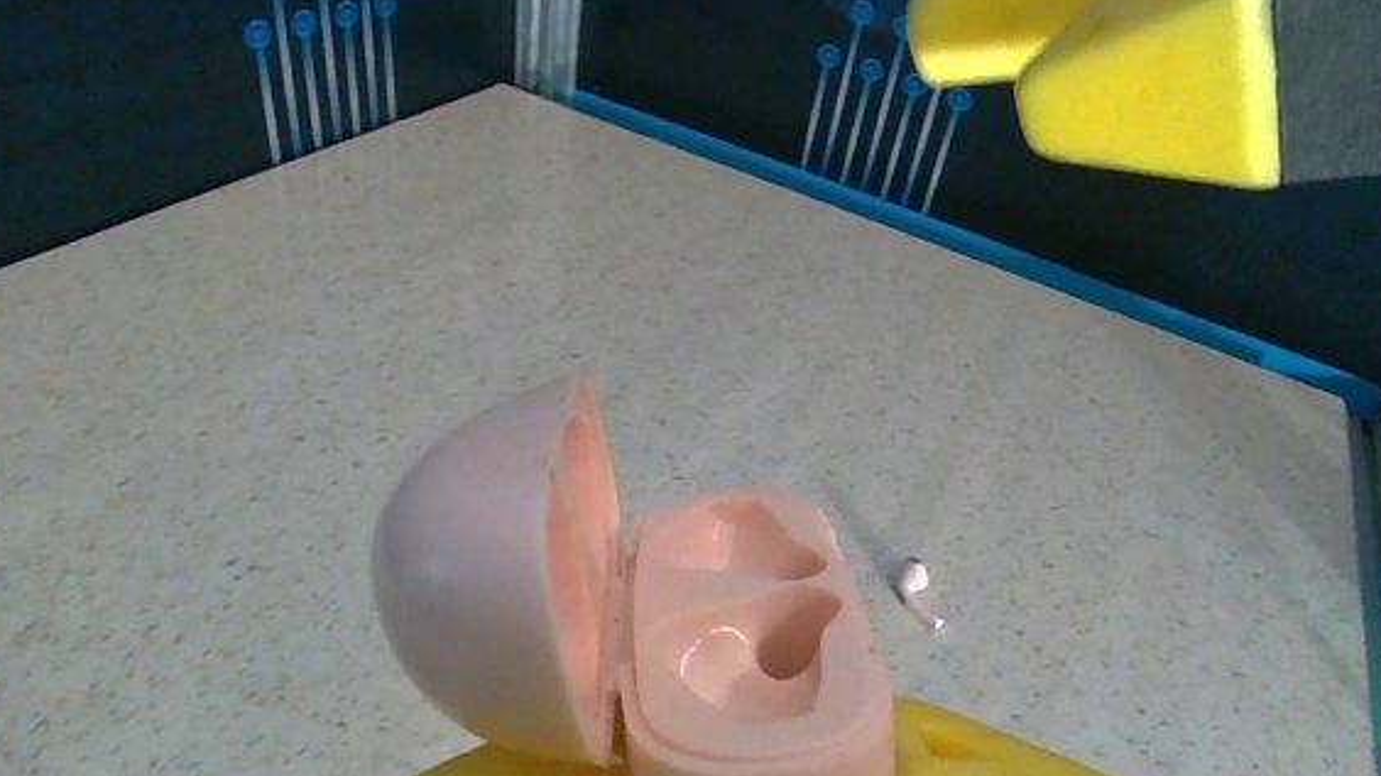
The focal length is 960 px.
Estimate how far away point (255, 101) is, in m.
0.61
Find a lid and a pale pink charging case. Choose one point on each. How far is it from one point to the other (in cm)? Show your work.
Lid: pixel (498, 534), depth ≈ 6.4 cm
Pale pink charging case: pixel (728, 632), depth ≈ 7.6 cm
Gap across the image ≈ 1.8 cm
Depth gap = 7.6 − 6.4 = 1.2 cm
Total distance = √(gap across the image² + depth gap²) = √(1.8² + 1.2²) = 2.2 cm
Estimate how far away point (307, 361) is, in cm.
48.7
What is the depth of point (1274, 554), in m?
0.50
